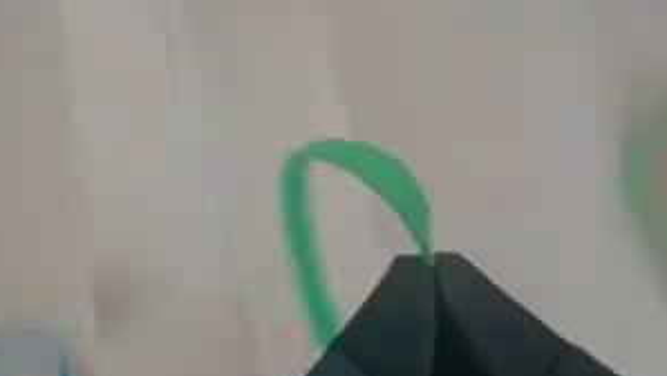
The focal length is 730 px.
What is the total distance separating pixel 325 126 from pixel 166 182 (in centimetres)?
5.7

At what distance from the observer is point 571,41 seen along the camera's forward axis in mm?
271

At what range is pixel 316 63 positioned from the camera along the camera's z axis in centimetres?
26.1

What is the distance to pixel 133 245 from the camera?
9.37 inches

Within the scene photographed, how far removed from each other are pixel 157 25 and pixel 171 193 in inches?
2.46

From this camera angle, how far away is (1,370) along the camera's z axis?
0.224m

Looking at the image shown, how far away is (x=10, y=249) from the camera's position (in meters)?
0.235

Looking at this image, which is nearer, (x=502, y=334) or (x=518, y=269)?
(x=502, y=334)

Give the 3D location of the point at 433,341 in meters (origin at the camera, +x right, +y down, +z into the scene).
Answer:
(0.011, 0.018, 0.084)

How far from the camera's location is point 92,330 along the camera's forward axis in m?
0.229

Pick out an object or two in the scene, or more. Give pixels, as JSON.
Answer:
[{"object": "green rubber band", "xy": [341, 220]}]

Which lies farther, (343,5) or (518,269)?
(343,5)

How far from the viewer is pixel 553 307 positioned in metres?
0.241

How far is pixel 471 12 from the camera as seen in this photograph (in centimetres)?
27.2

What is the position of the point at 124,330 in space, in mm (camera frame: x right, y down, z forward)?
(-65, 44, 230)

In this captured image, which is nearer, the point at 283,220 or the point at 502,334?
the point at 502,334

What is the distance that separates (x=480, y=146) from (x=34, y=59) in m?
0.157
